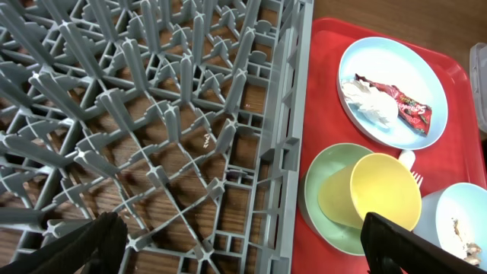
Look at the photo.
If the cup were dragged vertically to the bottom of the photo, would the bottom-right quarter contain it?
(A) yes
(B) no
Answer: A
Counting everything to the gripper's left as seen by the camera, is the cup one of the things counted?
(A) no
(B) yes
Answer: A
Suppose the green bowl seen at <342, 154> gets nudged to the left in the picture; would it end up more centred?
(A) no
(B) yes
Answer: B
